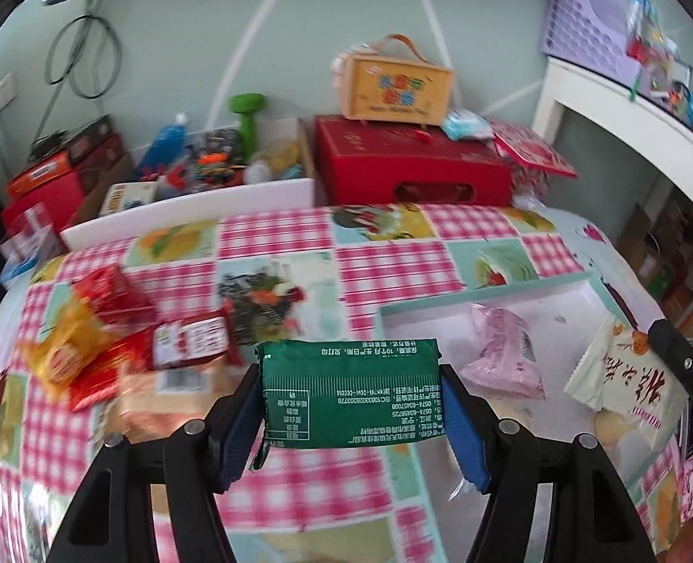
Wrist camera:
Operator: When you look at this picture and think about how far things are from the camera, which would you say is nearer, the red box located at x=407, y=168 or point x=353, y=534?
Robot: point x=353, y=534
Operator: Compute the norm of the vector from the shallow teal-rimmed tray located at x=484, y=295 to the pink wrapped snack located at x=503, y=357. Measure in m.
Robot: 0.093 m
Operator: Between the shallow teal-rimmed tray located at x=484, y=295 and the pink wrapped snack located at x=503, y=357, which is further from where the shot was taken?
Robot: the shallow teal-rimmed tray
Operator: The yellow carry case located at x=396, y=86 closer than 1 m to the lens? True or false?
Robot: true
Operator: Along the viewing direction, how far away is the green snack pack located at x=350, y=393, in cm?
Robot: 10.1 cm
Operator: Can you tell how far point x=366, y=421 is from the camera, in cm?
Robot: 9.6 cm
